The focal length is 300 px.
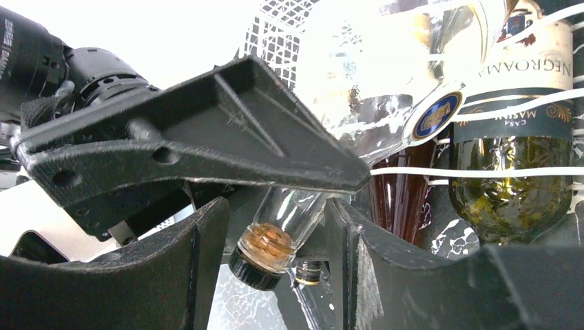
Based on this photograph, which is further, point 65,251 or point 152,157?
point 65,251

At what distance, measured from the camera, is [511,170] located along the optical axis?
19.2 centimetres

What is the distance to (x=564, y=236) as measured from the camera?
0.225 metres

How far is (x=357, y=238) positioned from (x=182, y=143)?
0.243 ft

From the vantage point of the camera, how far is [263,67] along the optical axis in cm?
14.4

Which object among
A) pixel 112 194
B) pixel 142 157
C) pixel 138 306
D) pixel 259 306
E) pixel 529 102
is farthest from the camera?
pixel 259 306

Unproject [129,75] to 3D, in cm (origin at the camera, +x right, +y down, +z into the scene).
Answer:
(-9.9, -5.7, 18.0)

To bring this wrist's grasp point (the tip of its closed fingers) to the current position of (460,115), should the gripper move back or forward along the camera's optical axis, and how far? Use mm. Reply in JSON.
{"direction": "forward", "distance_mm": 70}

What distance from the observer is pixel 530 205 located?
193 millimetres

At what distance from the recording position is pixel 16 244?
13.4cm

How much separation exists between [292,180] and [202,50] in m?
0.672

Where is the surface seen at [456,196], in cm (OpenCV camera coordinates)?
(12.6, 2.2, 22.8)

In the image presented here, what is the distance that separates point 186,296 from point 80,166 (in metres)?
0.061

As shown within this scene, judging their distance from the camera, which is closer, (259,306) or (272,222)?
(272,222)

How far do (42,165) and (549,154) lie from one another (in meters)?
0.265

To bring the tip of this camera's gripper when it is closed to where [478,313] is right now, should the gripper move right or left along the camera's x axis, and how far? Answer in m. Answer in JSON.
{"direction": "right", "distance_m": 0.033}

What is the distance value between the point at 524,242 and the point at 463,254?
0.075 meters

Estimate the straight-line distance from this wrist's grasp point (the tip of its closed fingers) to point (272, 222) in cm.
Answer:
1.1

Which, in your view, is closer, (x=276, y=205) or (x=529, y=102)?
(x=276, y=205)

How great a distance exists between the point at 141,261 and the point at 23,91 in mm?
147

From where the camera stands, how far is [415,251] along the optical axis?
0.079 m

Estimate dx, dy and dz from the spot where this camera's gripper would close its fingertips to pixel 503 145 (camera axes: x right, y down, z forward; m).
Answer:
(0.148, -0.033, 0.047)

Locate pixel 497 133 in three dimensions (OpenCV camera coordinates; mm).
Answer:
(137, -23, 198)

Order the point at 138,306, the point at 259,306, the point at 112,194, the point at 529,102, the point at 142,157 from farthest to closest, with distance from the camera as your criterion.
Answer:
the point at 259,306 → the point at 529,102 → the point at 112,194 → the point at 142,157 → the point at 138,306

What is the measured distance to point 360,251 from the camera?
0.085 m

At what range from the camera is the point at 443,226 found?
0.291m

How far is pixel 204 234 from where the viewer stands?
0.108 metres
